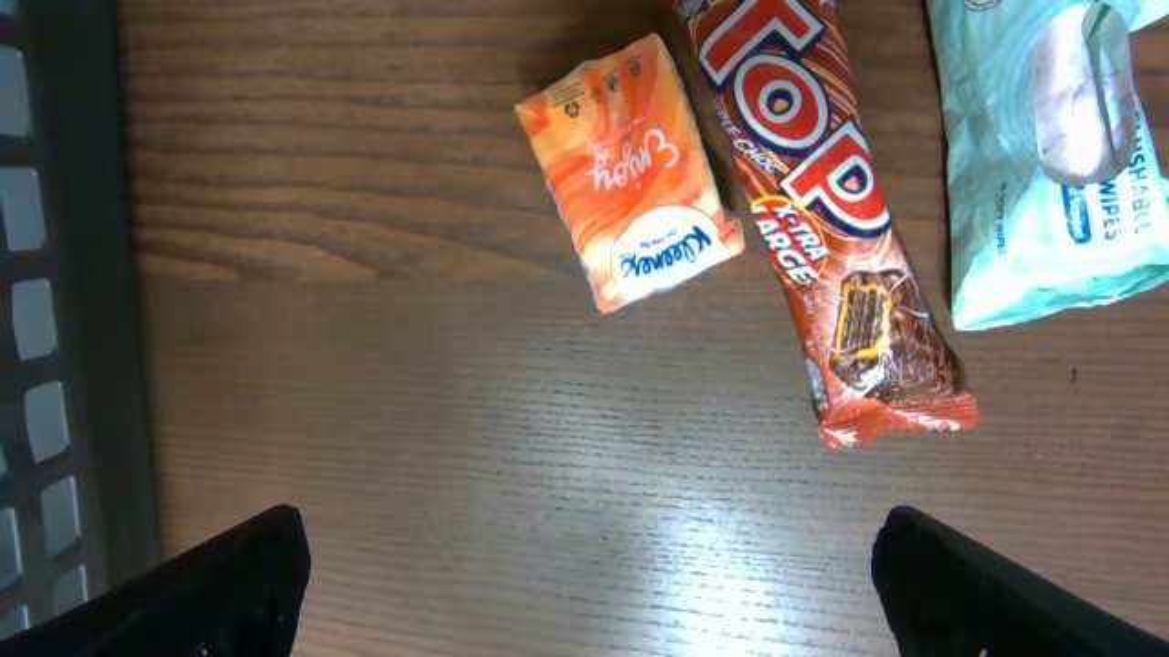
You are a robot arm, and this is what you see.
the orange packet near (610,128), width 0.048 metres
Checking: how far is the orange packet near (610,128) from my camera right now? 0.183 metres
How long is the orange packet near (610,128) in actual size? 0.075 metres
